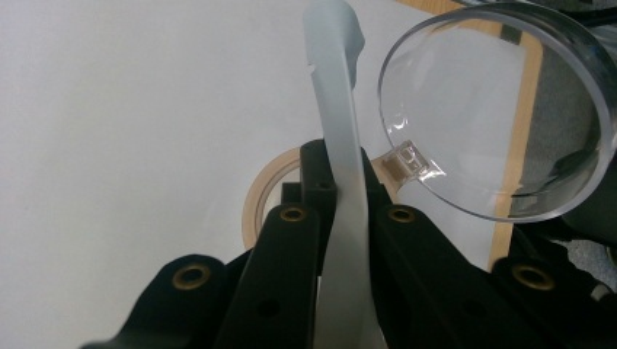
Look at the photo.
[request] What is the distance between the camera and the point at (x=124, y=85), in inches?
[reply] 9.9 inches
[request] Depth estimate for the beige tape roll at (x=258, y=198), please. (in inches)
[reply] 6.0 inches
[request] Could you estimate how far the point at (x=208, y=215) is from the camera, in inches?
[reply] 9.5 inches
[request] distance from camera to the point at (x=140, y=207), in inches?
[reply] 9.3 inches
